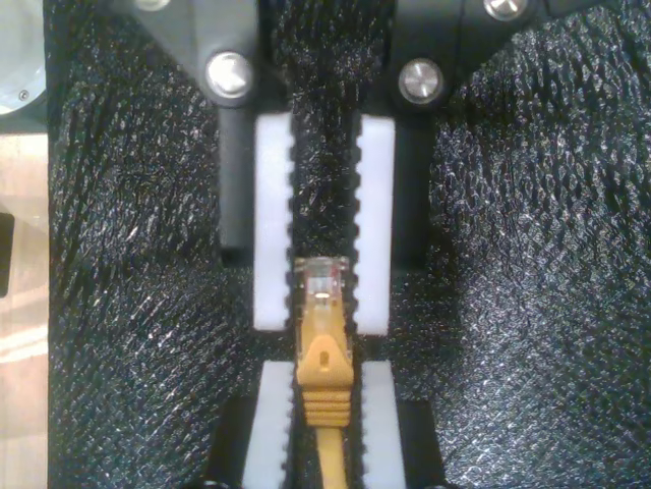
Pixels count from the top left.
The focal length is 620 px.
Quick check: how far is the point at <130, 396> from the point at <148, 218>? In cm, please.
12.0 centimetres
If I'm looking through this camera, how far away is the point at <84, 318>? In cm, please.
42.6 centimetres
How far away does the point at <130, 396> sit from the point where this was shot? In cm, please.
41.7 centimetres
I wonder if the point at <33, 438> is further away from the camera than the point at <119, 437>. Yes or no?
yes
